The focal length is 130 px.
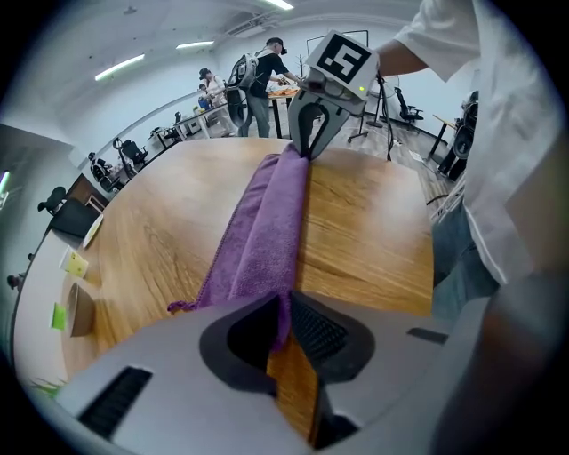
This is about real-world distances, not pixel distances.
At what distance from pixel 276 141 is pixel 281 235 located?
11.16 inches

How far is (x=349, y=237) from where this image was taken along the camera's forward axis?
5.37 inches

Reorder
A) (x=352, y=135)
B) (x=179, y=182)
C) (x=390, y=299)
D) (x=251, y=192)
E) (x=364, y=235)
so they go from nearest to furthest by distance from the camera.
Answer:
(x=390, y=299) → (x=364, y=235) → (x=251, y=192) → (x=179, y=182) → (x=352, y=135)

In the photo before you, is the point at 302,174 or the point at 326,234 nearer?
the point at 326,234

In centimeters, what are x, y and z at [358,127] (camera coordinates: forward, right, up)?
(221.9, 159.6, 209.3)

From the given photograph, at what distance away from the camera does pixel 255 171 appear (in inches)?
9.17

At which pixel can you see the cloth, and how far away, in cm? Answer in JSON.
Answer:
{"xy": [266, 222], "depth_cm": 14.9}

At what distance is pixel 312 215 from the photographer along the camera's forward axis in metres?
0.160

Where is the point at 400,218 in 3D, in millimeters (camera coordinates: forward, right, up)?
(141, 153, 11)

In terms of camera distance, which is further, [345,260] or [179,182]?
[179,182]

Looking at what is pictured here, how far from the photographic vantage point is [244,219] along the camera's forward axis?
16.6 cm

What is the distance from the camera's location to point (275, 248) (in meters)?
0.134

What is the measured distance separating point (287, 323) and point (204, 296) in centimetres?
8.5

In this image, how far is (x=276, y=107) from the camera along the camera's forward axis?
1.665 m

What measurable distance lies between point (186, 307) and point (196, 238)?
85 millimetres

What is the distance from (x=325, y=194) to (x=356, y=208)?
4.6cm

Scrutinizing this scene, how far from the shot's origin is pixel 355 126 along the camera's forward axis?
2.260m

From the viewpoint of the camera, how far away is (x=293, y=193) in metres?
0.170
